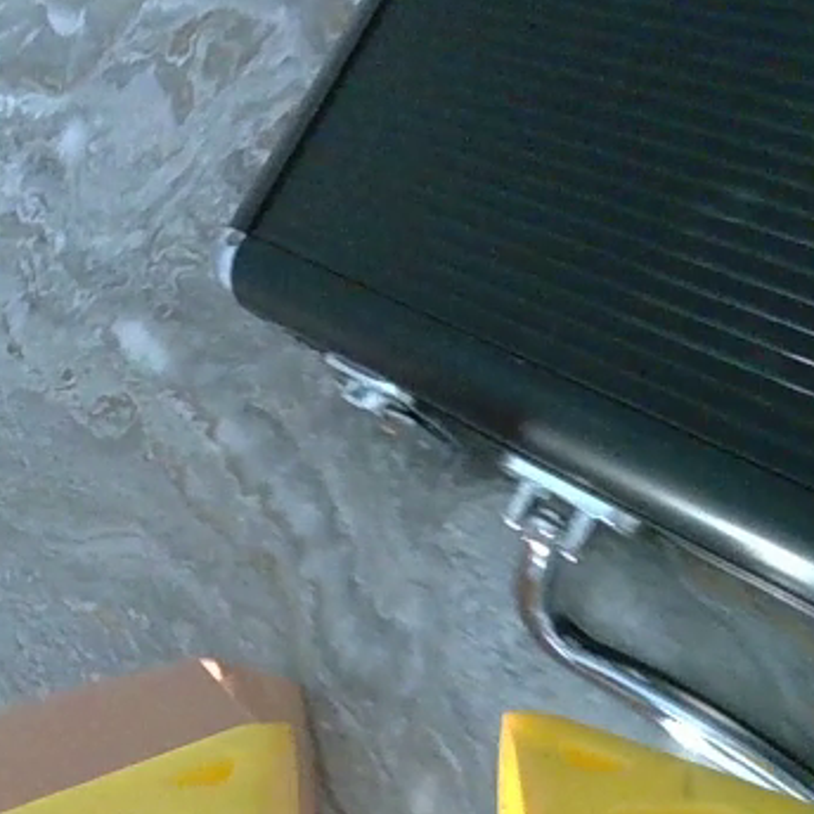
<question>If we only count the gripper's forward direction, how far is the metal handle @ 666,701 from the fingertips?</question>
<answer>8.5 centimetres more.</answer>
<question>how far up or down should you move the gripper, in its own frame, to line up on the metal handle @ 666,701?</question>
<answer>The gripper's vertical error to the metal handle @ 666,701, expressed in its own frame, is 7.0 centimetres down.</answer>
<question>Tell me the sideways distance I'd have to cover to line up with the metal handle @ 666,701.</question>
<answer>Roughly 5.9 centimetres right for the metal handle @ 666,701.</answer>
